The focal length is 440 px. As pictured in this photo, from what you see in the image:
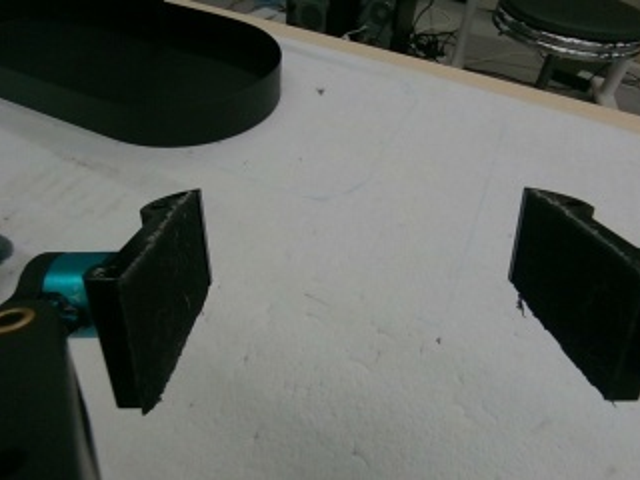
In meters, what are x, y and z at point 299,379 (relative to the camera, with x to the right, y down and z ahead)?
(-0.009, 0.058, 0.180)

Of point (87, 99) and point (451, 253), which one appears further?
point (87, 99)

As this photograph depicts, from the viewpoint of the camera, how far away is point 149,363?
79mm

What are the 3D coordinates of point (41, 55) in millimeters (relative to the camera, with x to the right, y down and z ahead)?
(-234, -156, 365)

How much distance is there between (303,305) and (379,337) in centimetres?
3.8

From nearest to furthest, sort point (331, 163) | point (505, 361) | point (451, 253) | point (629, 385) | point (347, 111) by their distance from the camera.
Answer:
point (629, 385) → point (505, 361) → point (451, 253) → point (331, 163) → point (347, 111)

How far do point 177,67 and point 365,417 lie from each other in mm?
318

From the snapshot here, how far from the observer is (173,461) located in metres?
0.156

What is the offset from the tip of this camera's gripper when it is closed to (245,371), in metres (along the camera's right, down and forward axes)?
(-0.041, 0.048, 0.069)

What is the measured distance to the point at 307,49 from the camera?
40.3 centimetres

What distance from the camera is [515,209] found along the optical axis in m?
0.261

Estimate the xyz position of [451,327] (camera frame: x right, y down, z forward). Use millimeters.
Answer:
(61, 40, 201)

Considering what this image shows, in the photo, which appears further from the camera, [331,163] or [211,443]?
[331,163]

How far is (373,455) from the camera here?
0.161 metres

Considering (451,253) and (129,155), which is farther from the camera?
(129,155)

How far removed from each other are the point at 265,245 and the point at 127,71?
22.6 centimetres

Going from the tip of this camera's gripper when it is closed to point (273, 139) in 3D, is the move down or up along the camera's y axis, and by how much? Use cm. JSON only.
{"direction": "up", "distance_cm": 7.6}

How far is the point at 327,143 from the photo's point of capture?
0.981 feet

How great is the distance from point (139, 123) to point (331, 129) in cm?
12.7

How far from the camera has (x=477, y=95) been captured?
0.359 m

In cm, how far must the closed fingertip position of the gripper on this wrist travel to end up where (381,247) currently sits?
12.4

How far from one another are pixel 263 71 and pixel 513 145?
202 millimetres

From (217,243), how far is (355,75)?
0.218 metres

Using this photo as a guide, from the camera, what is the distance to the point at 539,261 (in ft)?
0.322

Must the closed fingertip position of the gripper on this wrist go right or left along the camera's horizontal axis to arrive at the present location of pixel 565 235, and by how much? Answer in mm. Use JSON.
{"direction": "right", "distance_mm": 40}

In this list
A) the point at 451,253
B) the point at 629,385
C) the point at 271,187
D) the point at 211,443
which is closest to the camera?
the point at 629,385

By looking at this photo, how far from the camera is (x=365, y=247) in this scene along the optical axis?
0.765ft
